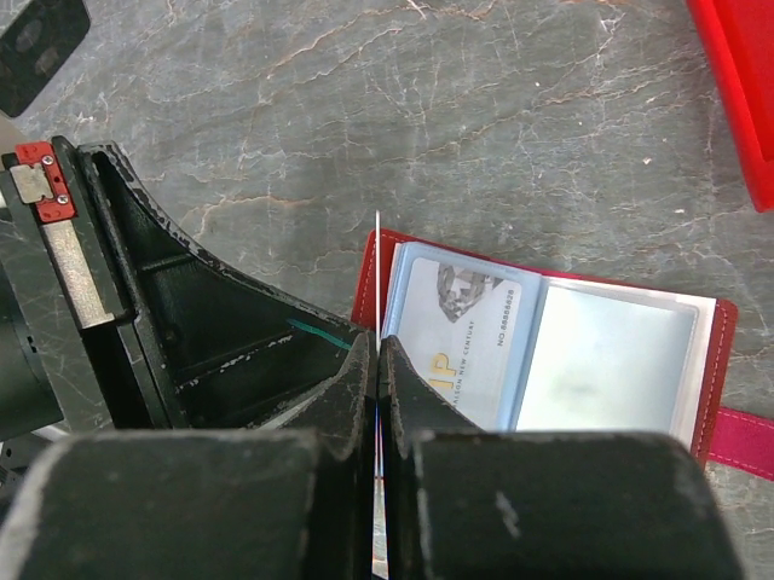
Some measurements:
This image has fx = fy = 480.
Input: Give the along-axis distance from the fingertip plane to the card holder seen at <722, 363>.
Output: 1.3 centimeters
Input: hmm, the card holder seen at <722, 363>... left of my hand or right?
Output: right
